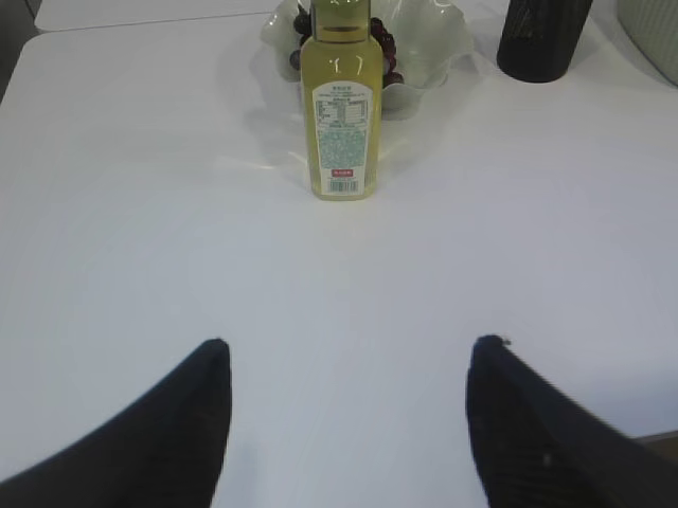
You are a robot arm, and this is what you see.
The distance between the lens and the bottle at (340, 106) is 15.1 in.
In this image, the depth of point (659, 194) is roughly 18.3 in.
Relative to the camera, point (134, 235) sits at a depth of 17.5 in.
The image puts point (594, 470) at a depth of 2.7 in.
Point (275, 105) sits 21.6 in from the camera.
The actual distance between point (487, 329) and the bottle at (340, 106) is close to 7.7 in.
